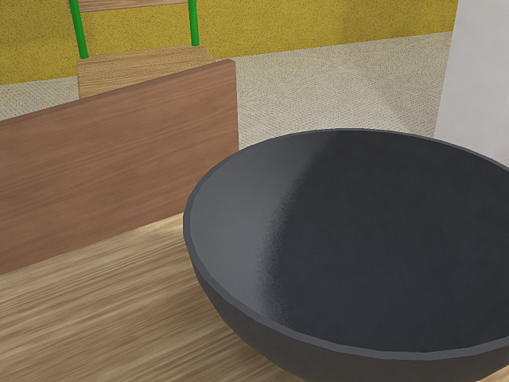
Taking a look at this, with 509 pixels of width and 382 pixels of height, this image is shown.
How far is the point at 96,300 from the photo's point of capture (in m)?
0.268

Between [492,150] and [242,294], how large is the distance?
5.998 feet

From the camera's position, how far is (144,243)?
1.008 ft

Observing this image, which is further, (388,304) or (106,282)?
(106,282)

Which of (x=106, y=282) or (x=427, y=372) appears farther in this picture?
(x=106, y=282)

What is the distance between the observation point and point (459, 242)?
26.8cm

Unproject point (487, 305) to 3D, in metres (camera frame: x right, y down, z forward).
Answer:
(0.105, 0.052, 0.237)

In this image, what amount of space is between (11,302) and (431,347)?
20.5cm

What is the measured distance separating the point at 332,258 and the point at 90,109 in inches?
20.56

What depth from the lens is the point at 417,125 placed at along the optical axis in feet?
7.626

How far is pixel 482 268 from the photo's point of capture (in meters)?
0.252

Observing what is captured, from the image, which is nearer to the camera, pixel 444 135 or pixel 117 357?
pixel 117 357

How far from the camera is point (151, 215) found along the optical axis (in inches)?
33.64

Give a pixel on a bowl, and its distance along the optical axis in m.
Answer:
(358, 255), 0.286 m

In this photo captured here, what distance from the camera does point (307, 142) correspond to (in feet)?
0.950

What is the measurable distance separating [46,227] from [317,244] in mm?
558

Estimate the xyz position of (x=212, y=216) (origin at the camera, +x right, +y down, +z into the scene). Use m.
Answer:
(-0.020, 0.012, 0.253)

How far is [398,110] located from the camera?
2466mm
